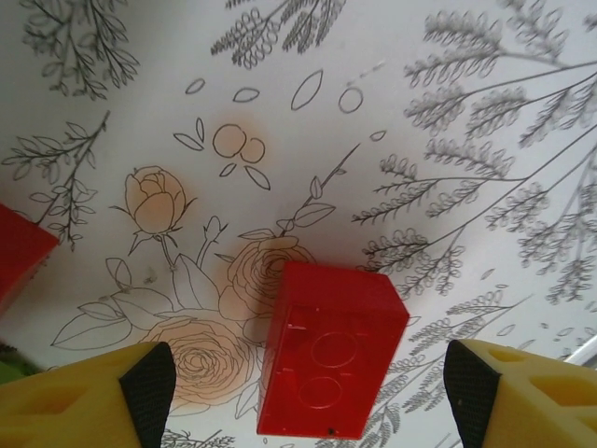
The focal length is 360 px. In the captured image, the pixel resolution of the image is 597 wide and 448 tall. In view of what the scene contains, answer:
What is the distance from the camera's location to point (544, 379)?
0.069 metres

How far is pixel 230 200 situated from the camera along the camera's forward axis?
0.099 m

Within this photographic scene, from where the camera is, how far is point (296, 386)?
97 mm

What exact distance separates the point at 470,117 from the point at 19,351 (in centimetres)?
15.1

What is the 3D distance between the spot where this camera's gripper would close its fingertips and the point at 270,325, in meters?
0.027

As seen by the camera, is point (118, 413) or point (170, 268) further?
point (170, 268)

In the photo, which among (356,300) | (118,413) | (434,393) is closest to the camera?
(118,413)

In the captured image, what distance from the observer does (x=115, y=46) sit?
0.082 m

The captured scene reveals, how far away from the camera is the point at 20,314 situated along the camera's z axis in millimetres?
107

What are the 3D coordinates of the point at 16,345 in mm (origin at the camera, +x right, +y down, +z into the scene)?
(-89, 38, 112)

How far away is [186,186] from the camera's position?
96 millimetres

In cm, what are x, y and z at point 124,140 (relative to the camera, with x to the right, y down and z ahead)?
(-4.4, -2.1, 9.0)

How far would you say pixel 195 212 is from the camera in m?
0.099

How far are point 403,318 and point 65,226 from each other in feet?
0.305

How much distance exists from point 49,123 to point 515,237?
133mm

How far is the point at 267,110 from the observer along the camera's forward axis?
0.296 ft

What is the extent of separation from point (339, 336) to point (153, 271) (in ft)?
0.185

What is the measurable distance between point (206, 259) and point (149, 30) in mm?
60

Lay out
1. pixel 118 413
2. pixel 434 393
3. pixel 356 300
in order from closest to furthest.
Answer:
pixel 118 413 → pixel 356 300 → pixel 434 393

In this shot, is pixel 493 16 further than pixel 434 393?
No

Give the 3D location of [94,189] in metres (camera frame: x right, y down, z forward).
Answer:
(-0.054, -0.009, 0.094)

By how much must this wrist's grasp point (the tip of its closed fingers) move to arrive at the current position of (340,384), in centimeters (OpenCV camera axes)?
(0.9, 0.9, 0.5)

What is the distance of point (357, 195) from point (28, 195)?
0.286 feet

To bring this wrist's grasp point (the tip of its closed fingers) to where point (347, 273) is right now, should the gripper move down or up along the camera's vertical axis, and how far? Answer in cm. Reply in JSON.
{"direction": "up", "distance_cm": 2.0}

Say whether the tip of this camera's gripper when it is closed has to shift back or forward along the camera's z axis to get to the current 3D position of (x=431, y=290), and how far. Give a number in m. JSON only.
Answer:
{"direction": "forward", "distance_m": 0.024}

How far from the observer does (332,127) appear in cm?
9.3
